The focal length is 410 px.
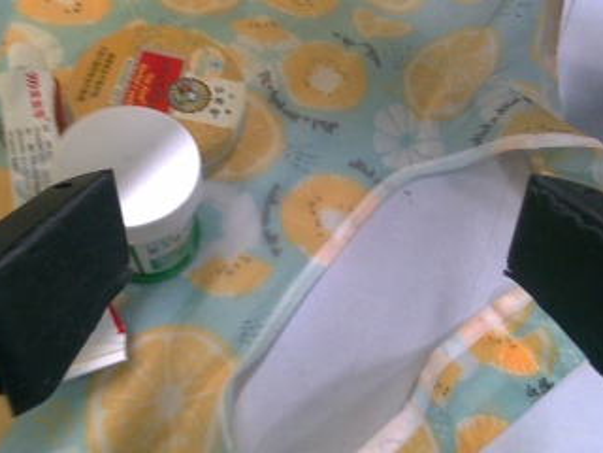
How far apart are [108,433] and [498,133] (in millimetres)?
202

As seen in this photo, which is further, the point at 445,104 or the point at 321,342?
the point at 445,104

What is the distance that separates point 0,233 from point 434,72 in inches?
8.33

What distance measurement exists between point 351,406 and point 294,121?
0.417ft

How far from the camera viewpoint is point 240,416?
0.463 ft

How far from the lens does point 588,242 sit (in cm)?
7.1

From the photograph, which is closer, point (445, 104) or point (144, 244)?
point (144, 244)

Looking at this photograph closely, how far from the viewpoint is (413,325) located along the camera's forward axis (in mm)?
169

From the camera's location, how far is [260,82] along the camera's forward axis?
0.202 metres

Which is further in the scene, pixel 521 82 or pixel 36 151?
pixel 521 82

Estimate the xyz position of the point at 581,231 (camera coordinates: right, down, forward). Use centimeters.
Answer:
(4.9, 0.1, 7.3)

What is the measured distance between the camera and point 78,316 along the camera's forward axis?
0.070m

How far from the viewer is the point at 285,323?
6.20 inches

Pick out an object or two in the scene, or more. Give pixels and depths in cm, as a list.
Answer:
- fruit-print bag (417, 85): 21.6 cm

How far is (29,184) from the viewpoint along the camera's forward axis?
0.468 ft

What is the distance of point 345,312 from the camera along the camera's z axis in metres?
0.165

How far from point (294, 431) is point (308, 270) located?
5.9 centimetres

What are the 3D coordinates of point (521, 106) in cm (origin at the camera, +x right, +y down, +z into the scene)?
(10.4, -5.7, 19.6)
